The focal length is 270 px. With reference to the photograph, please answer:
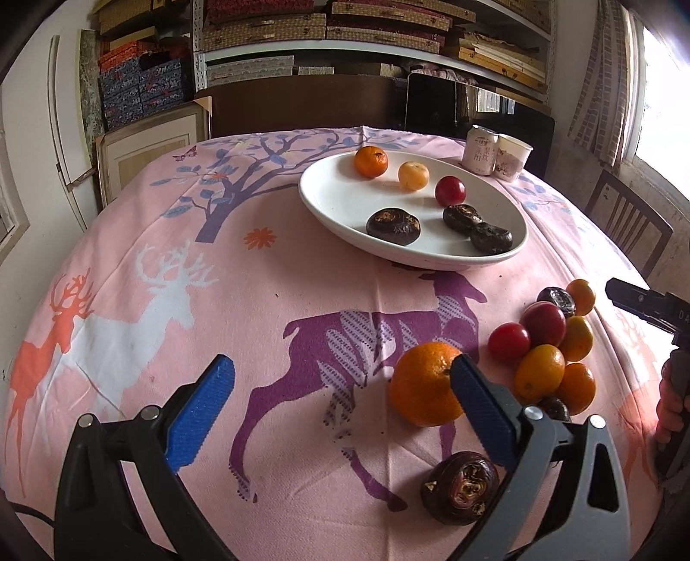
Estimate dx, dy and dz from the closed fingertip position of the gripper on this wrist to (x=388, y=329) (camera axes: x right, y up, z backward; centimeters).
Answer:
(3.2, 0.3, -4.8)

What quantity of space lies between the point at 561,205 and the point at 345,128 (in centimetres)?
49.6

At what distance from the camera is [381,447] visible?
12.3cm

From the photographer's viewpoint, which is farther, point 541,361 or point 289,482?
point 541,361

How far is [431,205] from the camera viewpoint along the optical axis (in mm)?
297

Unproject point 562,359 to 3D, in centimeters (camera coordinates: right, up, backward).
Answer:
(14.6, -5.0, -12.4)

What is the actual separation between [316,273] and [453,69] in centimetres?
146.2

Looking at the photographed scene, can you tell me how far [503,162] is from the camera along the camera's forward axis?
0.399 metres

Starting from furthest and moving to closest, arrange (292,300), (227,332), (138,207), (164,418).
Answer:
(138,207)
(292,300)
(227,332)
(164,418)

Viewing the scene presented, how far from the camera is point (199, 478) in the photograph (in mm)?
99

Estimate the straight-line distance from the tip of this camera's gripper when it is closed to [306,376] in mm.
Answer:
36

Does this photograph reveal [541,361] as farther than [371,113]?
No

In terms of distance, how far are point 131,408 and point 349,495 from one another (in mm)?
143

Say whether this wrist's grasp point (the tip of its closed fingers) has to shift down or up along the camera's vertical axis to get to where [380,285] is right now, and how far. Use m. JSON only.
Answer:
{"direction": "up", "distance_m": 0.034}

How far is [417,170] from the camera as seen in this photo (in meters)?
0.301

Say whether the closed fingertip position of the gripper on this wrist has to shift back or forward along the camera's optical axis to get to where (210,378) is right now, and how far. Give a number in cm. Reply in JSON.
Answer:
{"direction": "back", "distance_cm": 4.3}

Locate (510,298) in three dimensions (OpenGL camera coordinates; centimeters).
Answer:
(15.1, -1.3, -20.4)

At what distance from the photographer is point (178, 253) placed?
22.5cm

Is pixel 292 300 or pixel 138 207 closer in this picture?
pixel 292 300

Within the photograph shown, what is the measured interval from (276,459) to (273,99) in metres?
1.224

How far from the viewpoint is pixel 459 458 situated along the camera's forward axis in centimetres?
10.2

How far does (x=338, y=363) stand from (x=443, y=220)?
20.1 cm

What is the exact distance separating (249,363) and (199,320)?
0.055 meters

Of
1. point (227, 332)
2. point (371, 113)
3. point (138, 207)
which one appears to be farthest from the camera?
point (371, 113)

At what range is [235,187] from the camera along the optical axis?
32.5 centimetres

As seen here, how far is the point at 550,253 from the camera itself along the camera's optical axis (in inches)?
10.10

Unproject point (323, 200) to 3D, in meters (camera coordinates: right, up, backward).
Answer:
(-0.020, 0.089, -0.274)
